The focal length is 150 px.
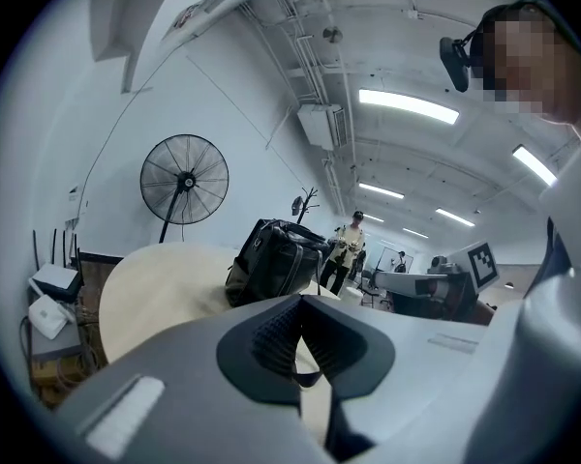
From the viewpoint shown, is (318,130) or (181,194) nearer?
(181,194)

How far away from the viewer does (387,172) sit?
3.465 metres

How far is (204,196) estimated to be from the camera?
4.092ft

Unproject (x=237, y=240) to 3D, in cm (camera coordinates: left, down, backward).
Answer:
(87.2, 13.9, -235.5)

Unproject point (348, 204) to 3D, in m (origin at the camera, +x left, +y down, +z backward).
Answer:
(-2.299, -1.101, -5.512)

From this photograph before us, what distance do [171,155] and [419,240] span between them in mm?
7144

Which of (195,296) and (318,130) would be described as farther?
(318,130)

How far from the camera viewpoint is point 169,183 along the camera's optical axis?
990 millimetres

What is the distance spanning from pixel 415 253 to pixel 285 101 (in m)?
6.449

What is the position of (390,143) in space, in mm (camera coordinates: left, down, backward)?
(-2046, -1818, -2324)

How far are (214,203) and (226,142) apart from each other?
831 millimetres

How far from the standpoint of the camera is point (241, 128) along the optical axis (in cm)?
159.4

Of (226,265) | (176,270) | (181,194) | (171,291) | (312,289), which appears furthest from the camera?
(181,194)

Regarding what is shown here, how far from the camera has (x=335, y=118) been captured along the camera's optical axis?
1.847 m

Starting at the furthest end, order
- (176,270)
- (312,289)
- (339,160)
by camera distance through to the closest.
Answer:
(339,160), (312,289), (176,270)

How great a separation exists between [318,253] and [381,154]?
3812 mm

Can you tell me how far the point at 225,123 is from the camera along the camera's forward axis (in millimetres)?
1392

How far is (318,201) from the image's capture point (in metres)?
4.796

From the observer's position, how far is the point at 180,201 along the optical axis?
3.729 feet

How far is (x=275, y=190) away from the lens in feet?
8.880

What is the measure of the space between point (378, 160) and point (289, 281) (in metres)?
4.176

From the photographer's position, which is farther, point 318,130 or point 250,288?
point 318,130

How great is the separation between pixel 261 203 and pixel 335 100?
225.7 cm
